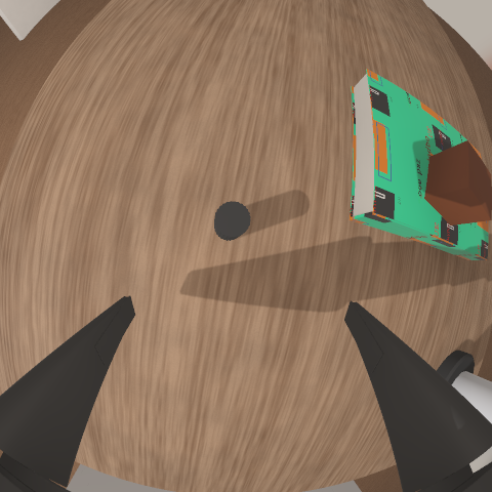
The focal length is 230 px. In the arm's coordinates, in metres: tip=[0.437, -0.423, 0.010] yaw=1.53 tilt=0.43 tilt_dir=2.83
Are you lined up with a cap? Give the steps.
Cap: pixel (232, 220)
Where the gripper would land: (234, 301)
Gap right in the picture ≈ -0.005 m
Gap up in the picture ≈ 0.043 m
Picture right, in the arm's axes = (cos(yaw), sin(yaw)) = (cos(1.53), sin(1.53)) = (0.041, 0.999)
Picture up, in the arm's axes = (-sin(yaw), cos(yaw)) = (-0.999, 0.041)
Move = gap right × picture right + gap up × picture up = -0.005 × (0.041, 0.999) + 0.043 × (-0.999, 0.041) = (-0.043, -0.003) m
Goal = tip + move = (0.437, -0.423) + (-0.043, -0.003) = (0.394, -0.426) m
Length of the move = √((-0.043)² + (-0.003)²) = 0.043 m
Lined up (within 0.02 m)? 0.043 ≥ 0.02, so no
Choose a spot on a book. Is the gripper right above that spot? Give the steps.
Book: pixel (403, 168)
Where the gripper would land: (234, 301)
Gap right in the picture ≈ 0.109 m
Gap up in the picture ≈ 0.087 m
Picture right, in the arm's axes = (cos(yaw), sin(yaw)) = (cos(1.53), sin(1.53)) = (0.041, 0.999)
Picture up, in the arm's axes = (-sin(yaw), cos(yaw)) = (-0.999, 0.041)
Move = gap right × picture right + gap up × picture up = 0.109 × (0.041, 0.999) + 0.087 × (-0.999, 0.041) = (-0.082, 0.112) m
Goal = tip + move = (0.437, -0.423) + (-0.082, 0.112) = (0.355, -0.311) m
Length of the move = √((-0.082)² + 0.112²) = 0.139 m
Lined up (within 0.02 m)? 0.139 ≥ 0.02, so no
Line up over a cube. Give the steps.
Cube: pixel (459, 186)
Where the gripper would land: (234, 301)
Gap right in the picture ≈ 0.130 m
Gap up in the picture ≈ 0.071 m
Picture right, in the arm's axes = (cos(yaw), sin(yaw)) = (cos(1.53), sin(1.53)) = (0.041, 0.999)
Picture up, in the arm's axes = (-sin(yaw), cos(yaw)) = (-0.999, 0.041)
Move = gap right × picture right + gap up × picture up = 0.130 × (0.041, 0.999) + 0.071 × (-0.999, 0.041) = (-0.066, 0.133) m
Goal = tip + move = (0.437, -0.423) + (-0.066, 0.133) = (0.371, -0.290) m
Length of the move = √((-0.066)² + 0.133²) = 0.148 m
Lined up to begin with (within 0.02 m)? 0.148 ≥ 0.02, so no
